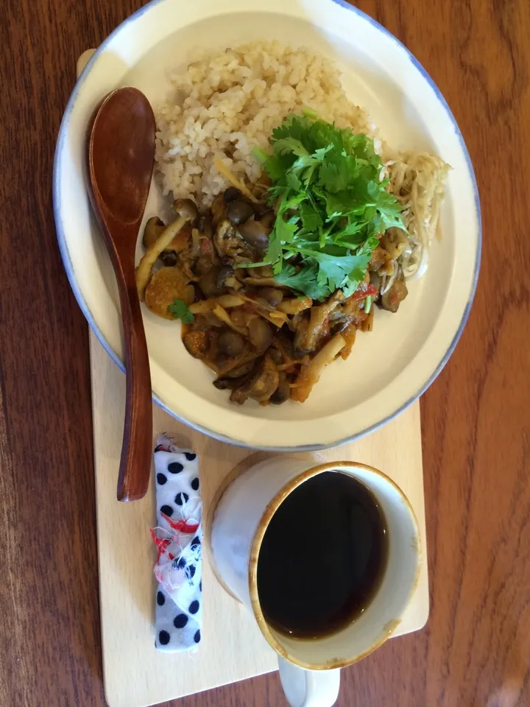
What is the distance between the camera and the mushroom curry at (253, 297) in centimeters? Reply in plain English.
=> The mushroom curry at (253, 297) is at a depth of 41 cm.
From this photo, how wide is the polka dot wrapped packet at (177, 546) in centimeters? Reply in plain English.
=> The polka dot wrapped packet at (177, 546) has a width of 2 cm.
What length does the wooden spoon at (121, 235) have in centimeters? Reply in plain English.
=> Physically, the wooden spoon at (121, 235) is about 19 cm in length.
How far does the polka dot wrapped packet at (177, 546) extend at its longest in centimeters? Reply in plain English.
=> The longest side of the polka dot wrapped packet at (177, 546) is approximately 11 cm.
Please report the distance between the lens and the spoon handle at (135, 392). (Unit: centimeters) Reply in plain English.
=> The camera sees the spoon handle at (135, 392) at a depth of 37 cm.
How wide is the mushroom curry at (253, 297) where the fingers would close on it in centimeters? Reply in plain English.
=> Width-wise, the mushroom curry at (253, 297) comes in at 9 cm.
